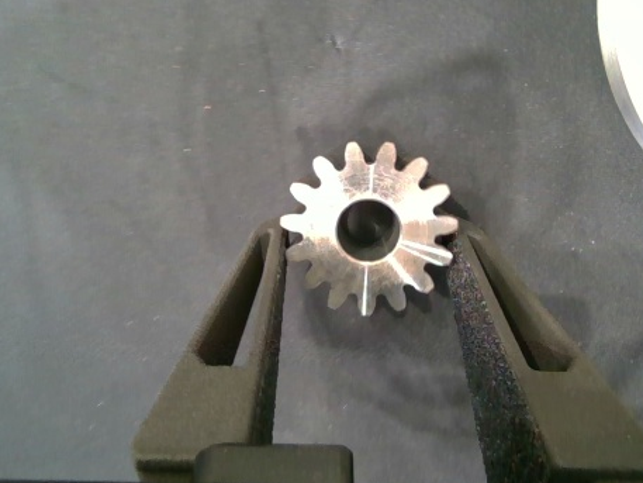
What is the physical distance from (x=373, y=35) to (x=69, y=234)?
0.364 feet

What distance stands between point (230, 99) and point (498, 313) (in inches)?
3.67

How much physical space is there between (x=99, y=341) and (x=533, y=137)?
149mm

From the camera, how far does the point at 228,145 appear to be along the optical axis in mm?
135

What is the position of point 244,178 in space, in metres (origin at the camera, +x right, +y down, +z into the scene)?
(-0.023, -0.019, 0.136)

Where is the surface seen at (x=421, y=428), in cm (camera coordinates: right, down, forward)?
(3.2, 6.0, 14.6)

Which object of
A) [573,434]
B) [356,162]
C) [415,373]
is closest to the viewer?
[573,434]

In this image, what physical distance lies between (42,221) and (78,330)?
1.47 inches

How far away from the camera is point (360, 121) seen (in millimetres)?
129

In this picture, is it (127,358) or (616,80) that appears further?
(127,358)

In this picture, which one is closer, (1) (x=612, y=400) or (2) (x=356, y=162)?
(1) (x=612, y=400)

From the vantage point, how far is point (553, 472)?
6.3 cm

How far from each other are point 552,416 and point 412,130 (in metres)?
0.083

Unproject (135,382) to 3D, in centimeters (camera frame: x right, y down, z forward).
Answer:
(-6.3, 4.7, 15.4)

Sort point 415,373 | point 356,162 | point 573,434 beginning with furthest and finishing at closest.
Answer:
point 415,373, point 356,162, point 573,434

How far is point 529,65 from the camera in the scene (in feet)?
0.400

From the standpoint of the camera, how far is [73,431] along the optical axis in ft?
0.526

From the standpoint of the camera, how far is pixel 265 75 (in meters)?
0.130

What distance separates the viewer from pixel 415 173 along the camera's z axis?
114mm

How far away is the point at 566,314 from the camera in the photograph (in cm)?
13.4

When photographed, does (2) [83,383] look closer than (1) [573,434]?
No

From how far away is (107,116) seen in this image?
5.41 inches

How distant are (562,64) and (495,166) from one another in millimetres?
31
